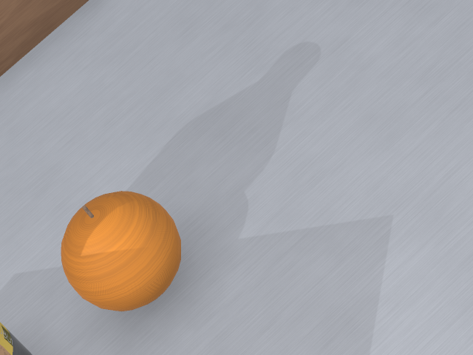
> Point column 66, row 267 — depth in mm?
~857 millimetres
> How far are point column 106, row 272 and point column 435, row 157 from each other in mm?
~219 millimetres
> closest to cam between point column 70, row 234 and point column 58, row 218?
point column 70, row 234
